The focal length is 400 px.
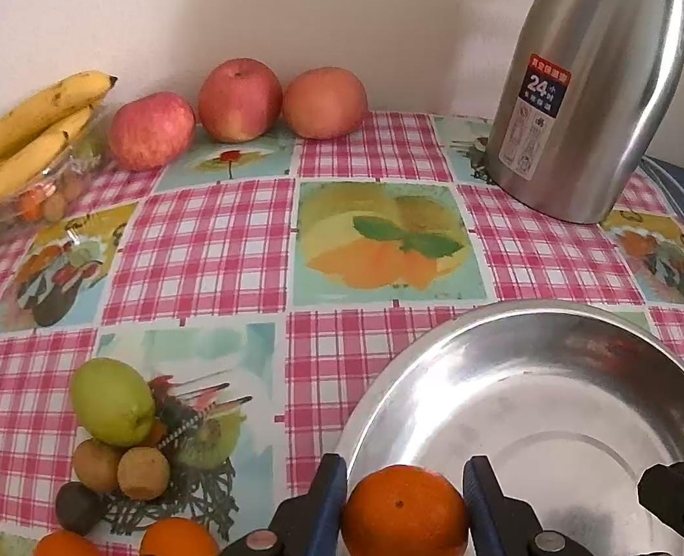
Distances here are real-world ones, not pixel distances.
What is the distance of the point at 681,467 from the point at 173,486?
0.230 m

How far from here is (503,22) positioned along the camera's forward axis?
316 millimetres

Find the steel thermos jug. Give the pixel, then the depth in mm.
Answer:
[601,91], 208 mm

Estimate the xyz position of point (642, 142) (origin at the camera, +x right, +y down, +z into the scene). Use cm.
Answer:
(21.9, -11.9, 23.1)

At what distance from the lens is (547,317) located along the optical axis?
0.599 ft

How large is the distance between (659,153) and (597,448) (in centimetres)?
45.8

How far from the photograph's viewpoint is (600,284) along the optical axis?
23.7 centimetres

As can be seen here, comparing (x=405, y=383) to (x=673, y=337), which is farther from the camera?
(x=673, y=337)

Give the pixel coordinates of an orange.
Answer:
[405, 525]

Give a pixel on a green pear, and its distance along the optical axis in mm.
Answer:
(112,401), 154 mm

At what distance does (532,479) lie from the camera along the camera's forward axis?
0.517 feet

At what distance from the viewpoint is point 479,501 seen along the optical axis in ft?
0.263

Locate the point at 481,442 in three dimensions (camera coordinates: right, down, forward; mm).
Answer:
(66, 77, 170)

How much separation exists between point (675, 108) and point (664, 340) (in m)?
0.362

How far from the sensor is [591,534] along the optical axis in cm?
13.5

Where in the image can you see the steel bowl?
(576, 371)

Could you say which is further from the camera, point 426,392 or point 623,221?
point 623,221

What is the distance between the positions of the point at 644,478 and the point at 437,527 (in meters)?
0.103

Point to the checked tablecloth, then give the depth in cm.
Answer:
(211, 253), 24.9 cm

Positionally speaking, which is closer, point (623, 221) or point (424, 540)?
point (424, 540)

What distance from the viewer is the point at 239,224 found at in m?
0.265

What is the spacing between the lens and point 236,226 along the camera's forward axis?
0.868 ft
